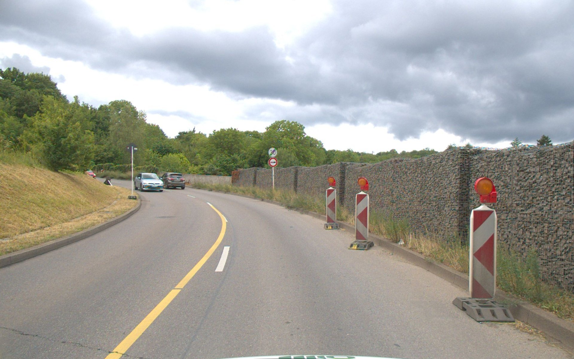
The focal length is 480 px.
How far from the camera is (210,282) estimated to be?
721cm

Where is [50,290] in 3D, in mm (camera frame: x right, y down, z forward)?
(-3280, 1477, 6562)

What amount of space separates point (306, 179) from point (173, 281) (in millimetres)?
20092

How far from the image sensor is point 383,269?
8371 millimetres

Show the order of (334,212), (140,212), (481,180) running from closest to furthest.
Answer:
(481,180) → (334,212) → (140,212)

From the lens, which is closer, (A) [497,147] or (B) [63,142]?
(A) [497,147]

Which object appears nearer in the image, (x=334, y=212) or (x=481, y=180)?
(x=481, y=180)

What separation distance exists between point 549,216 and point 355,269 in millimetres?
3144

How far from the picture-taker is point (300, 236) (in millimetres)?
13003

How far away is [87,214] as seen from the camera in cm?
1804

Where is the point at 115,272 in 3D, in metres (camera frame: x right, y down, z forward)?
(-2.89, 1.51, 7.92)

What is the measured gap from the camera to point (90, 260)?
30.0ft

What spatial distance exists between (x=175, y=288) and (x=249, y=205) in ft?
62.5

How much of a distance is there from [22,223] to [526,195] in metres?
12.0

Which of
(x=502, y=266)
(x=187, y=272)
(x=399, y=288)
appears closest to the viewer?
(x=502, y=266)

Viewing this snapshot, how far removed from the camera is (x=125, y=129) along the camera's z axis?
260 feet

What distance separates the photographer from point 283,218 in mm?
18338

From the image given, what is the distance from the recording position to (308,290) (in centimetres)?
688

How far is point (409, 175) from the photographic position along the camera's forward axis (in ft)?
41.5

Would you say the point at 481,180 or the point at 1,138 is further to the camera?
the point at 1,138

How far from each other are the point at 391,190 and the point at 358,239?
326 centimetres

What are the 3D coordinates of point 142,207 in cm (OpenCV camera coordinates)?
(-766, 152, 2473)

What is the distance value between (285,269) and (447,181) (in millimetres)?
4280
